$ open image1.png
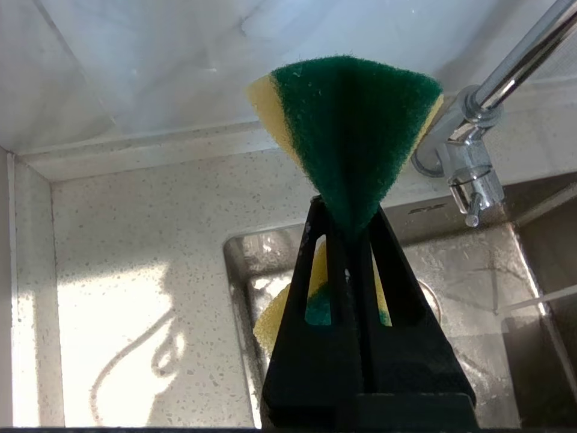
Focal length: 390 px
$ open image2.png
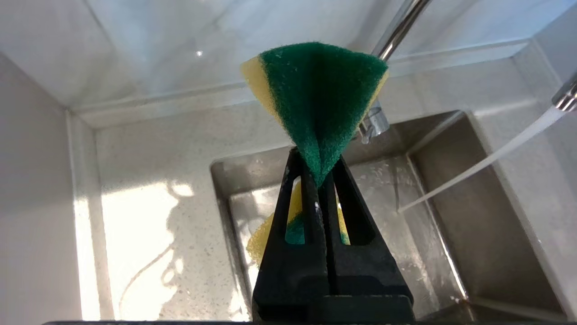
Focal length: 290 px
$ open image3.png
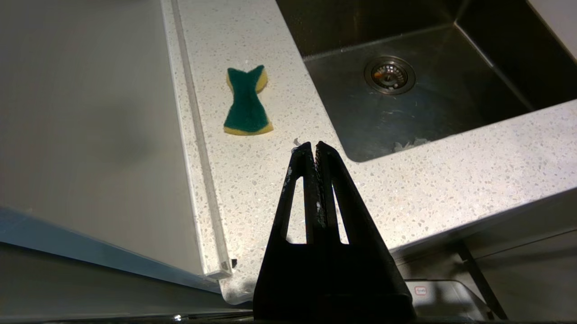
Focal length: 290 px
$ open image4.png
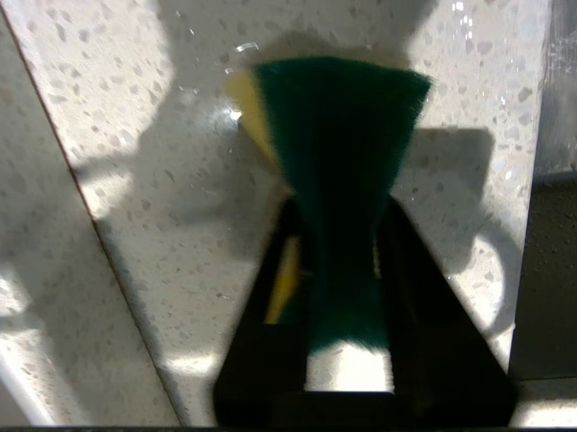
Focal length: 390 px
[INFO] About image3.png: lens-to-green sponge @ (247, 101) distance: 0.377 meters
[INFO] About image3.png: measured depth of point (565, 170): 0.343 meters
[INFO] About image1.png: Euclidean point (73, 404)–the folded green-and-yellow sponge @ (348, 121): 0.381 meters
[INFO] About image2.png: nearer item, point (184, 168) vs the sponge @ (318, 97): the sponge @ (318, 97)
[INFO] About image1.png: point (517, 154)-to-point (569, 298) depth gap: 0.079 meters
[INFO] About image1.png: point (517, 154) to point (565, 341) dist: 0.320 meters
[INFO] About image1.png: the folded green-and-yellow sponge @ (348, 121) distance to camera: 0.088 meters
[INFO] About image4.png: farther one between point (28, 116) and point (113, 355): point (113, 355)
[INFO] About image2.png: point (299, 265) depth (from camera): 0.078 meters
